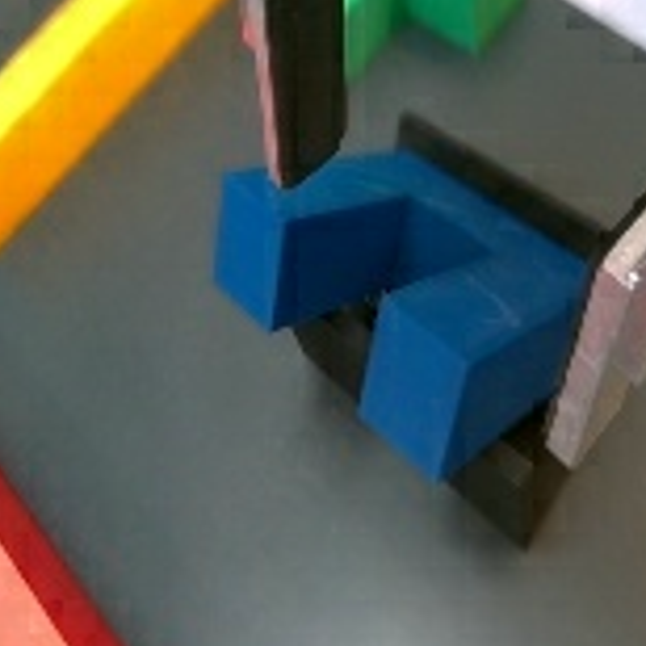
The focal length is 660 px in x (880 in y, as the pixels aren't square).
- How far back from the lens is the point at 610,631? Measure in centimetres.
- 21.3 centimetres
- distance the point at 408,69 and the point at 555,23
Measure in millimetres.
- 77 millimetres
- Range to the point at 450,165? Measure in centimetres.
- 27.8 centimetres
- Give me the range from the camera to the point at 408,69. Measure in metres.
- 0.356 metres
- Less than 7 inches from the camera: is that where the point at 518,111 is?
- nope
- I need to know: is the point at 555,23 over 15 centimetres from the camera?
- yep
